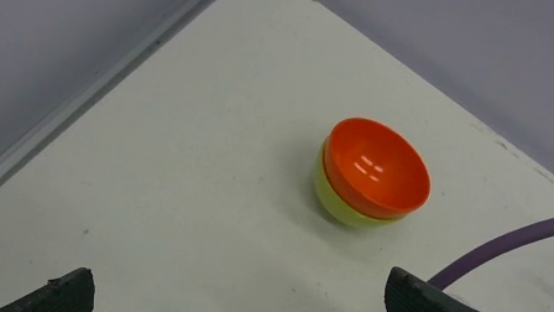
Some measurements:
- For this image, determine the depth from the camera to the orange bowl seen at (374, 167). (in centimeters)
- Somewhere near 50.2 cm.
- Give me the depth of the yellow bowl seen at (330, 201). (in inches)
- I'd say 18.4 in.
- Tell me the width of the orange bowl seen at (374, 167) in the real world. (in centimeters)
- Close to 11.1 cm.
